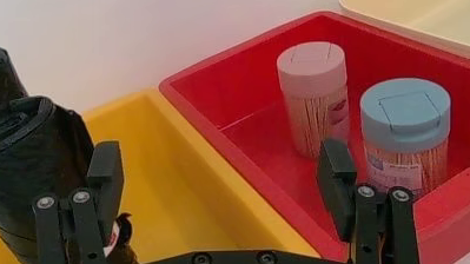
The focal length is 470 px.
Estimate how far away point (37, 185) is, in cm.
18.5
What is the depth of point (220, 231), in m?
0.329
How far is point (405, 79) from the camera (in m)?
0.285
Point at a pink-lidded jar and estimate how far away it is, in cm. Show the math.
Pixel: (313, 66)
Edges: (285, 103), (347, 95)
Size in pixels = sqrt((347 - 285)**2 + (103 - 95)**2) = 63 px
Actual size ~ 4.6 cm
Depth = focal length * actual size / size in pixels = 470 * 4.6 / 63 = 34.3 cm
